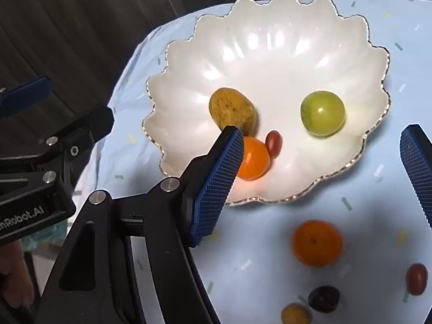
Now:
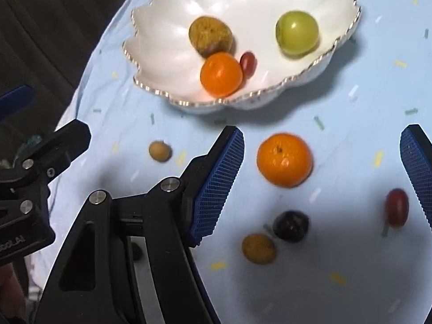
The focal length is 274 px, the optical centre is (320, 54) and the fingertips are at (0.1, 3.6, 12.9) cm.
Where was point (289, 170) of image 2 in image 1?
[322, 254]
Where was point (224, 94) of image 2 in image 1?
[252, 178]
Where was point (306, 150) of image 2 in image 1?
[336, 235]
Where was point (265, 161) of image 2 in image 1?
[299, 246]
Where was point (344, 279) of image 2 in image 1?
out of view
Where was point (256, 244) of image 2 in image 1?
[294, 316]
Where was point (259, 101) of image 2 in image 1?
[292, 198]
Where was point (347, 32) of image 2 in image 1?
[376, 123]
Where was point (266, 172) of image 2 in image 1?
[301, 256]
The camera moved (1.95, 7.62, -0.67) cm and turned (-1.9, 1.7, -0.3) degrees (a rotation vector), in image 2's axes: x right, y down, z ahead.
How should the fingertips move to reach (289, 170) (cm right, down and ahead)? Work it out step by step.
Match in image 1: (322, 254)
Lens distortion: too large to triangulate
Depth by eye ≈ 19.8 cm
Right of the camera ≈ -2.4 cm
Down from the camera ≈ 9.0 cm
Offset = (right, down, depth) - fingertips = (-2.4, 9.0, 19.8) - (0.1, 3.6, 12.9) = (-2.5, 5.4, 6.9) cm
If I closed now, would that point be between the fingertips? no
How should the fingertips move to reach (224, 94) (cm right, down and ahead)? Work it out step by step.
Match in image 1: (252, 178)
Lens distortion: too large to triangulate
Depth by eye ≈ 25.6 cm
Right of the camera ≈ -9.5 cm
Down from the camera ≈ 3.9 cm
Offset = (right, down, depth) - fingertips = (-9.5, 3.9, 25.6) - (0.1, 3.6, 12.9) = (-9.6, 0.3, 12.7) cm
If I closed now, would that point be between the fingertips? no
